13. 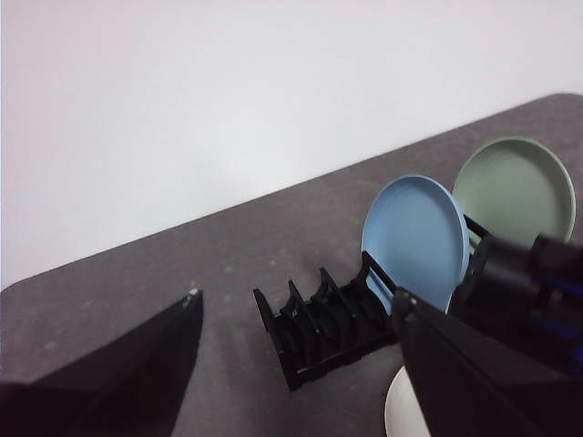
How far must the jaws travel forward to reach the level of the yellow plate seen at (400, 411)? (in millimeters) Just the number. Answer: 256
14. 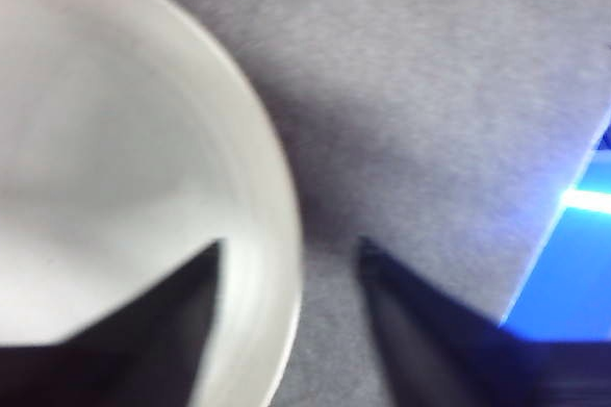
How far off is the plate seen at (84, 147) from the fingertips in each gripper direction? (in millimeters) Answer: left: 72, then up: 17, then forward: 43
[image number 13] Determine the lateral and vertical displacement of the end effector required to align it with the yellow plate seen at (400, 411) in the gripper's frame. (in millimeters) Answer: right: 117, then down: 303
